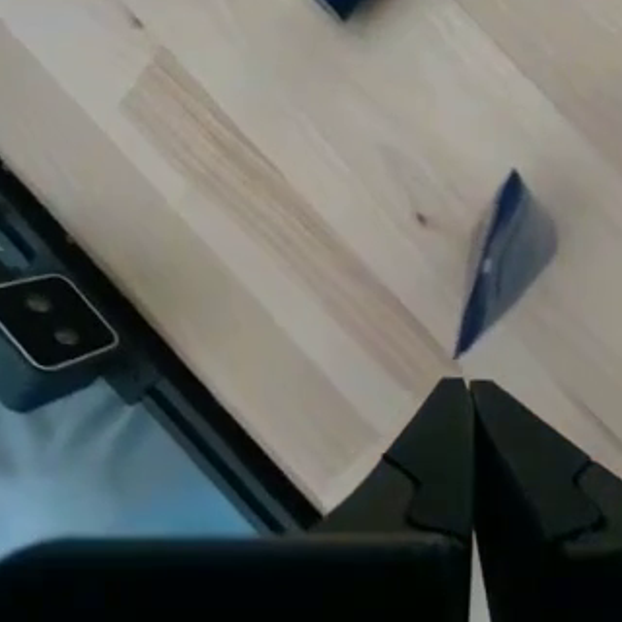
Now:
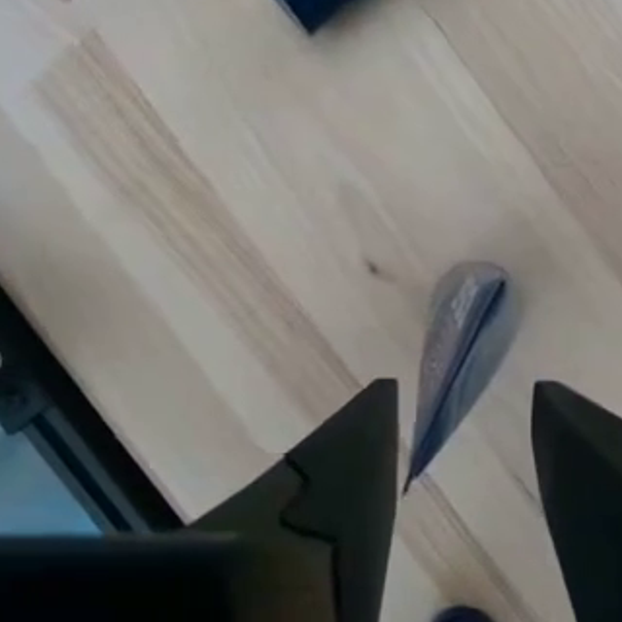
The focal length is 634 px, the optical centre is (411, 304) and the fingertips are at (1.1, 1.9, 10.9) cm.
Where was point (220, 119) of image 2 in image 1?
[275, 106]
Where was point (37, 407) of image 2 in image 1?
[149, 379]
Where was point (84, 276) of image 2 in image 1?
[178, 262]
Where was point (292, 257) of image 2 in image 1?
[351, 220]
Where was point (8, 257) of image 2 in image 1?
[114, 253]
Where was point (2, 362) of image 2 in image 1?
[119, 339]
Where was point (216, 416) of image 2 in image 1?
[306, 376]
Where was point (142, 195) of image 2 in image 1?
[218, 183]
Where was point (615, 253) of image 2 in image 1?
out of view
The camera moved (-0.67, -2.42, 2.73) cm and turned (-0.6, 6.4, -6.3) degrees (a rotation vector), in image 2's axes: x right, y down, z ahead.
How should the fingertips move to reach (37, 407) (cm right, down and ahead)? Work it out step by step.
Match in image 1: (149, 379)
Lens distortion: small
Corrected for the turn = (149, 379) rotated by (0.6, -6.4, 6.3) degrees = (55, 341)
Disparity in y = 341 - 407 = -66 px
Pixels from centre = 341 - 304 = 37 px
Depth = (focal length · move down - pixels from centre · move ahead) / disparity = (634 · (-2.42) - 37 · 2.73) / (-66) = (-1534.28 - 101.01) / (-66) = -1635.29 / (-66) = 24.8 cm
Right of the camera ≈ -14.8 cm
Down from the camera ≈ 4.1 cm
Offset = (right, down, depth) - fingertips = (-14.8, 4.1, 24.8) - (1.1, 1.9, 10.9) = (-15.9, 2.2, 13.9) cm
Between the fingers? no
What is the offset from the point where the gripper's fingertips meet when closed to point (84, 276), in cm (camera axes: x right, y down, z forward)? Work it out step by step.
Match in image 1: (178, 262)
Lens distortion: small
Corrected for the turn = (178, 262) rotated by (0.6, -6.4, 6.3) degrees = (101, 222)
Disparity in y = 222 - 276 = -54 px
Pixels from centre = 222 - 304 = -82 px
Depth = (focal length · move down - pixels from centre · move ahead) / disparity = (634 · (-2.42) - (-82) · 2.73) / (-54) = (-1534.28 - (-223.86)) / (-54) = -1310.42 / (-54) = 24.3 cm
Right of the camera = (x - centre x) · depth / focal length = (84 - 411) · 24.3 / 634 = -12.5 cm
Down from the camera = (y - centre y) · depth / focal length = (276 - 304) · 24.3 / 634 = -1.1 cm
Offset = (right, down, depth) - fingertips = (-12.5, -1.1, 24.3) - (1.1, 1.9, 10.9) = (-13.6, -3.0, 13.4) cm
Between the fingers? no
